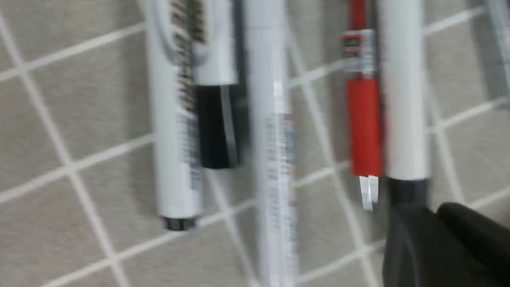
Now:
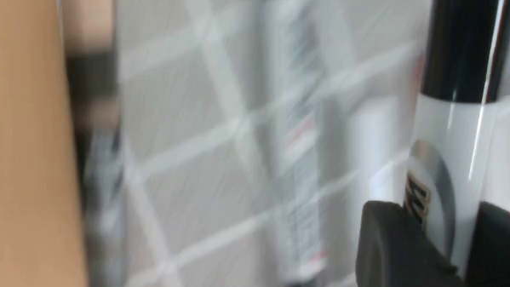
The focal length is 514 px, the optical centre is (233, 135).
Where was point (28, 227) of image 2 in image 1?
out of view
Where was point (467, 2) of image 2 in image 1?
moved
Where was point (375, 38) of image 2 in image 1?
out of view
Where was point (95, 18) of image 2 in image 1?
out of view
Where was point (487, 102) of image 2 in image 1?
out of view
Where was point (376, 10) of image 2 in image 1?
out of view
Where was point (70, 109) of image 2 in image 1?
out of view
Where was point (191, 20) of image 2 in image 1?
out of view
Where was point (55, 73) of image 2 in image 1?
out of view
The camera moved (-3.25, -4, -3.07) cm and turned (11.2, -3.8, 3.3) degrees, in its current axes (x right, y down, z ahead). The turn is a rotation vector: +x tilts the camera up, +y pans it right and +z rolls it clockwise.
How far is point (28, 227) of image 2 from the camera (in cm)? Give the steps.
Match in image 1: out of view, so can't triangulate
Depth by eye ~ 20.8 cm
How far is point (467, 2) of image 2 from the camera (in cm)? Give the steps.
Match in image 1: it moved, so can't triangulate
Depth by eye ~ 8.9 cm
